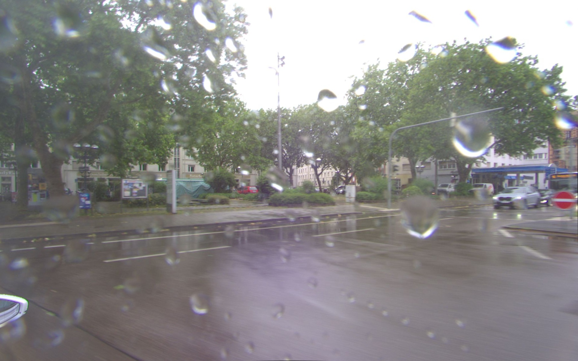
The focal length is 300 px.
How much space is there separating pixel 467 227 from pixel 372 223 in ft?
55.2

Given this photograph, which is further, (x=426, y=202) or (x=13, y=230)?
(x=426, y=202)

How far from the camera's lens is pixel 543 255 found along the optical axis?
22.2 feet

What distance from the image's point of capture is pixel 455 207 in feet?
82.5

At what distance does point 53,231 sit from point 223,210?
33.1 feet

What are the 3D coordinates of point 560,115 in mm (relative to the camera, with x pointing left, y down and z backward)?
(-31135, -7800, -33930)

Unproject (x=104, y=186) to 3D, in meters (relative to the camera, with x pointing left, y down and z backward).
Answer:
(19.58, 0.06, -31.24)

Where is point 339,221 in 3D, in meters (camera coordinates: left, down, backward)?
(-2.48, 1.71, -14.63)

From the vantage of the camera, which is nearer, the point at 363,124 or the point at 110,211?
the point at 110,211

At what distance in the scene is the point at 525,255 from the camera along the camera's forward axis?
22.0 feet

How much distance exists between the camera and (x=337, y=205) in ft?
80.0

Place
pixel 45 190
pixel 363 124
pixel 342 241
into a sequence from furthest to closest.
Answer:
pixel 363 124
pixel 45 190
pixel 342 241

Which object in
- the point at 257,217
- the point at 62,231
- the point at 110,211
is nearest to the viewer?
the point at 62,231

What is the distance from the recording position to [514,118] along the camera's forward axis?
35.7 metres

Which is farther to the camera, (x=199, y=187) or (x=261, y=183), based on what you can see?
(x=199, y=187)

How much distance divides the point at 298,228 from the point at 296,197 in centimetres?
226

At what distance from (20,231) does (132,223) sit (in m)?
3.67

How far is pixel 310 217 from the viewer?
16.3m

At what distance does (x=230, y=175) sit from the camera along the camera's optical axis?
3645 centimetres

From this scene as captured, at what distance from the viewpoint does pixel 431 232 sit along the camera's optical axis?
10473 mm

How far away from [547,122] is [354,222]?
992 inches

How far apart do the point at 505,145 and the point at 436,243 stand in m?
36.4

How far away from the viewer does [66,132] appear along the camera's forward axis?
23858 mm
